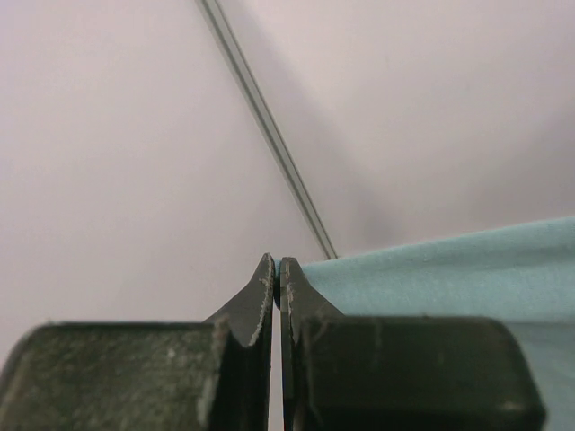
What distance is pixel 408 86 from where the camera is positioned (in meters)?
0.655

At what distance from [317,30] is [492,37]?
0.956ft

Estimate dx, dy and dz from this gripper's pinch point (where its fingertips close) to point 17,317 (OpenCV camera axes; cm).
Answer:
(-25.2, 7.6, 17.9)

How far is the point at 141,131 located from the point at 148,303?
22.7cm

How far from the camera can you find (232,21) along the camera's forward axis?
644 millimetres

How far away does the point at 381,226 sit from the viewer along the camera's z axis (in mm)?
903

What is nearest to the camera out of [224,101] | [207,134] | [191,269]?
[191,269]

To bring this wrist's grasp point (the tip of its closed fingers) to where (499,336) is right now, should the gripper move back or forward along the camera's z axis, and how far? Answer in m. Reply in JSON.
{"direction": "back", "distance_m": 0.116}

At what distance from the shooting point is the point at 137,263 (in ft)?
1.465

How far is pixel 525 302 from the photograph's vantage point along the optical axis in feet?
0.620

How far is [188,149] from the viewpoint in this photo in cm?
53.6

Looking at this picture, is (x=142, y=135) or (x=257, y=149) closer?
(x=142, y=135)

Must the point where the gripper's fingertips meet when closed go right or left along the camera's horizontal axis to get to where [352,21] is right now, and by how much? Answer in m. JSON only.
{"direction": "right", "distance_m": 0.114}

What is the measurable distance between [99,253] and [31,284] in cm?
7.4

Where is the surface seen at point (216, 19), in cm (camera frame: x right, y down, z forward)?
(-12.8, -35.5, 62.7)

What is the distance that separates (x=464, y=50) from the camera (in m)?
0.596

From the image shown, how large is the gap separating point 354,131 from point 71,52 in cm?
51.6

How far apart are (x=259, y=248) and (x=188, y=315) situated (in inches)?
8.23

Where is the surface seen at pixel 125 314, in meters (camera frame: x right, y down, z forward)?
(-0.199, 0.119, 0.428)

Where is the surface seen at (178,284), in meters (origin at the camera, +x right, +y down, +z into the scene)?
(-0.155, 0.094, 0.496)

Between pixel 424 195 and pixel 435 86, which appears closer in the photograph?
pixel 435 86

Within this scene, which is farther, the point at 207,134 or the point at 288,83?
the point at 288,83

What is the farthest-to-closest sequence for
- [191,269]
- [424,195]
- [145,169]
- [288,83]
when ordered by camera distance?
[424,195] > [288,83] > [191,269] > [145,169]

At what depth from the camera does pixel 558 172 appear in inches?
27.82

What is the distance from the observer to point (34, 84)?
0.362 m

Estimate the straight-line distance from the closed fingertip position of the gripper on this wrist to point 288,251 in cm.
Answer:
63.2

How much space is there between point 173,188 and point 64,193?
0.491 ft
